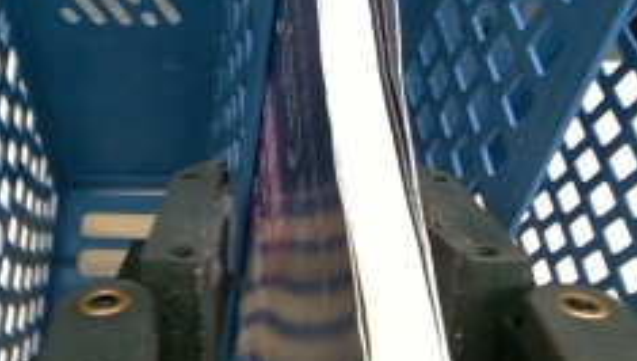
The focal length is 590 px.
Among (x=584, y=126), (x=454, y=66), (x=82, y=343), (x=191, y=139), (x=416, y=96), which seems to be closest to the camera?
(x=82, y=343)

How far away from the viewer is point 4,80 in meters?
0.205

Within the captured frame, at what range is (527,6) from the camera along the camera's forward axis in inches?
7.50

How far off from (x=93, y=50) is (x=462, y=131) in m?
0.159

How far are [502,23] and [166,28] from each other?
0.449 feet

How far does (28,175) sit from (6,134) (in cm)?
4.1

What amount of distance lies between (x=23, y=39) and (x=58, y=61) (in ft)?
0.078

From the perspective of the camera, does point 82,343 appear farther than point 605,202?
No

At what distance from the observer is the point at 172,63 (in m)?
0.268

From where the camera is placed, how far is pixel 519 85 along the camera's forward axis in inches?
7.41

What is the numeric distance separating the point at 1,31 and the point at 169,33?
70mm

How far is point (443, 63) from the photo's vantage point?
0.235 metres

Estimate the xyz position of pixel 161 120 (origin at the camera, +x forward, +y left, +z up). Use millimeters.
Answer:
(302, 83, 31)

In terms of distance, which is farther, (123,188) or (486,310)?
(123,188)

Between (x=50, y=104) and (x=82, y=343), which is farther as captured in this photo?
(x=50, y=104)

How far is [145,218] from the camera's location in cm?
34.3

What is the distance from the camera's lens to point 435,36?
0.791 ft

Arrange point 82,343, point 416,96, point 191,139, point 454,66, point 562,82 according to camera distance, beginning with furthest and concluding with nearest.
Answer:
point 191,139 > point 416,96 > point 454,66 > point 562,82 > point 82,343

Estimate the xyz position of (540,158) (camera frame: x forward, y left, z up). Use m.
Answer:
(0.173, -0.062, 0.006)

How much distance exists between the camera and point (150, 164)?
335mm

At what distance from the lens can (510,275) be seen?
0.081 meters

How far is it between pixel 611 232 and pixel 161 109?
8.49 inches

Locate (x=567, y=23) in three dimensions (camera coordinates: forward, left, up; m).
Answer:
(0.163, -0.065, 0.042)
